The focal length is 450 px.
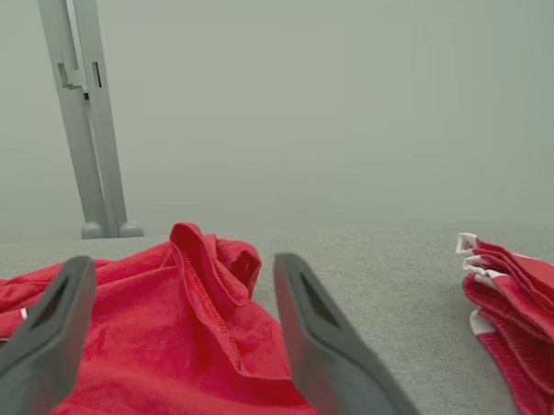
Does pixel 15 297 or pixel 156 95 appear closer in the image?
pixel 15 297

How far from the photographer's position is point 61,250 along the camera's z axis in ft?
1.367

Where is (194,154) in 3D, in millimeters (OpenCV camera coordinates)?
(-129, -83, 706)

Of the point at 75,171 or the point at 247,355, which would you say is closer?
the point at 247,355

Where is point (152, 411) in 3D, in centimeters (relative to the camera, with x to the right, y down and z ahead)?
(-6.6, 11.0, 22.9)

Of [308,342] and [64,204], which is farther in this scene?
[64,204]

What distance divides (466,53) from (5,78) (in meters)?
0.668

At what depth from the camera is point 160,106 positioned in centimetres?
66.5

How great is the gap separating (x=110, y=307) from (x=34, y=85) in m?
0.503

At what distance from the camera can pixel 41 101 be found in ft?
2.097

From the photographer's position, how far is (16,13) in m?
0.584

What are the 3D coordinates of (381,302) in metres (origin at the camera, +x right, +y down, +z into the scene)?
(0.074, 0.070, 0.354)

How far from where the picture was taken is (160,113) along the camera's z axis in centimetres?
67.0

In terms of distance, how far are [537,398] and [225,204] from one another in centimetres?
53.6

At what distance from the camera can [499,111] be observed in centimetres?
76.4

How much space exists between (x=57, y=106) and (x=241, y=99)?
0.281 m

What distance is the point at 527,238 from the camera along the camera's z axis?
489 mm

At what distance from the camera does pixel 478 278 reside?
0.319 meters

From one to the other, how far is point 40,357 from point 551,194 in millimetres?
908

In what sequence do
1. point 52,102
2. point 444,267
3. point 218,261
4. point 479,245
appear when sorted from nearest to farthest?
1. point 218,261
2. point 479,245
3. point 444,267
4. point 52,102

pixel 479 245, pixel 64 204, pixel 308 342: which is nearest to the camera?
pixel 308 342

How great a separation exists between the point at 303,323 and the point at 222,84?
62.1 cm

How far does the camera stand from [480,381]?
0.291 meters
